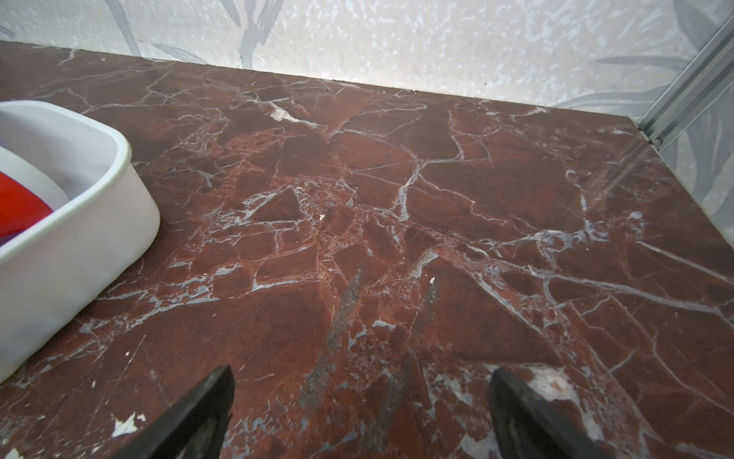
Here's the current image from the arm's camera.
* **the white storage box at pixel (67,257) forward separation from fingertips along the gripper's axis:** 0.057 m
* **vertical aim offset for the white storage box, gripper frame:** up by 0.012 m
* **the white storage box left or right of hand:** left
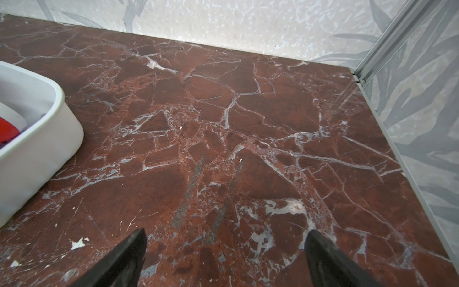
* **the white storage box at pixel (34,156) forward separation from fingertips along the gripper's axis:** 0.072 m
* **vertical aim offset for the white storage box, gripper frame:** up by 0.008 m
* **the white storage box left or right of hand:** left
